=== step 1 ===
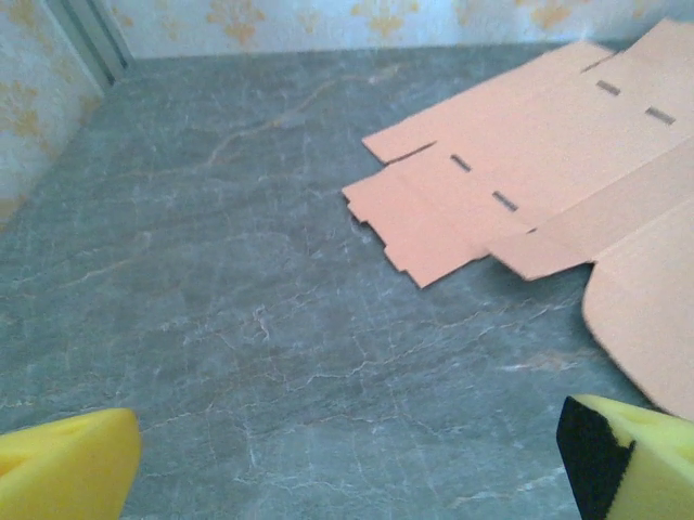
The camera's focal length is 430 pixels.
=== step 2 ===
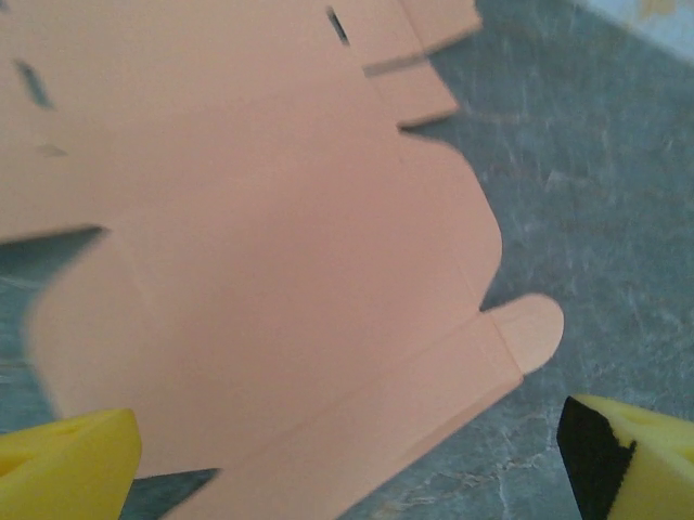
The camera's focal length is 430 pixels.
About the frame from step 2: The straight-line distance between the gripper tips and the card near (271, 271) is 102 millimeters.
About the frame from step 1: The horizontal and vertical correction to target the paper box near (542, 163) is 135 millimeters right and 5 millimeters up.
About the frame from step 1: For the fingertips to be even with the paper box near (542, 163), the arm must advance 229 millimeters.
